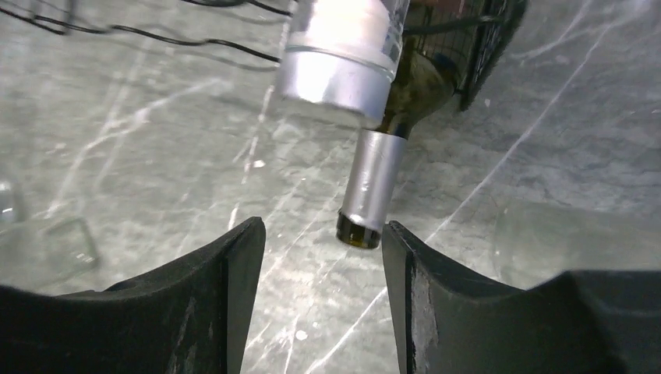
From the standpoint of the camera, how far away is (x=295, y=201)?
269mm

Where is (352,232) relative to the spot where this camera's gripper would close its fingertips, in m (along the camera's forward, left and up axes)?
(0.048, -0.015, -0.009)

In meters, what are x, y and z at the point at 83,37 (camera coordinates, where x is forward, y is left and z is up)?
(0.311, 0.236, 0.138)

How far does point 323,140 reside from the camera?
0.865ft

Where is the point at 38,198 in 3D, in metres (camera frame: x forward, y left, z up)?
(0.326, 0.291, -0.013)

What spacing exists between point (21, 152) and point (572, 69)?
48.3 centimetres

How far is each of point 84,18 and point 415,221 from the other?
349 millimetres

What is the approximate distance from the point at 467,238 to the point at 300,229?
125 millimetres

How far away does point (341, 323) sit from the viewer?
0.263 meters

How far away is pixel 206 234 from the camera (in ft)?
0.942

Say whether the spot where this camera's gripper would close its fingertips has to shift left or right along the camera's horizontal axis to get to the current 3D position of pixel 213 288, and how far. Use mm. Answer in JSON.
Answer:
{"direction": "left", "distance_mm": 27}

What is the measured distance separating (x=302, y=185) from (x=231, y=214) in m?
0.066

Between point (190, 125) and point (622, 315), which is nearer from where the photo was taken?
point (622, 315)

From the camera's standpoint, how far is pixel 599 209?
22.4 cm

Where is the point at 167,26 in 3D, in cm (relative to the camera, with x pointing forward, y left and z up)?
(29.1, 14.7, 13.8)

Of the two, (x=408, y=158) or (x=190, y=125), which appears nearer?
(x=408, y=158)

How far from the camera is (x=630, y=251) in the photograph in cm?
22.1

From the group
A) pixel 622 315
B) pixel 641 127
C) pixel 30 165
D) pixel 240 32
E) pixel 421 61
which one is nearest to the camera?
pixel 622 315

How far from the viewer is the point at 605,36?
221 mm

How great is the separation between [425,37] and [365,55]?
106mm

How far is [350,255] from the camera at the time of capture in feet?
0.856

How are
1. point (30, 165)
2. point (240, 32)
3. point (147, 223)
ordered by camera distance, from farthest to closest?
point (30, 165) > point (147, 223) > point (240, 32)

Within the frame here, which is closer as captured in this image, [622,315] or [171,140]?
[622,315]

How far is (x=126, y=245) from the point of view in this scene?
1.001 ft

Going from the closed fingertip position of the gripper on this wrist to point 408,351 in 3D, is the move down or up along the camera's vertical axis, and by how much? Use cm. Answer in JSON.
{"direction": "down", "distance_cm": 2.9}

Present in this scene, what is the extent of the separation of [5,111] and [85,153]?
10.6 centimetres

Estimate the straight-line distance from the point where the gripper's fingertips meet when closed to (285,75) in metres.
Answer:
0.074
